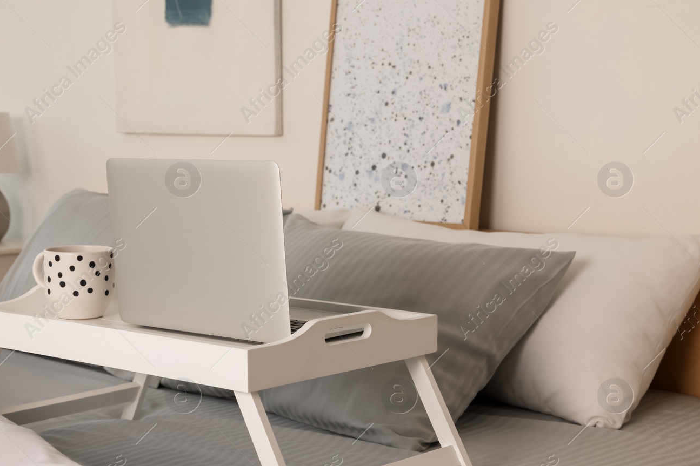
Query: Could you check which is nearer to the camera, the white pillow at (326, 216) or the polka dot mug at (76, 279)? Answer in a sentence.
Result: It looks like the polka dot mug is nearer.
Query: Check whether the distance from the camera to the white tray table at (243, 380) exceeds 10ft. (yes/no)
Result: No
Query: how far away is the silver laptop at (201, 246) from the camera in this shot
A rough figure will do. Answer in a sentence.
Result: I'd say 5ft.
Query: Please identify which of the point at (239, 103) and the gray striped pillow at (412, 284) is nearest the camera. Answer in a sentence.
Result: The gray striped pillow at (412, 284) is closest.
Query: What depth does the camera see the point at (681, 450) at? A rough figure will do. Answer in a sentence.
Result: It's about 6ft away.
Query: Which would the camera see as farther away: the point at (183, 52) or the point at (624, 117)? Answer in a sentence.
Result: That would be the point at (183, 52).
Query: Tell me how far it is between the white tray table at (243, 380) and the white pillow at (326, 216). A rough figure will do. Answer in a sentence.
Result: I'd say 3ft.
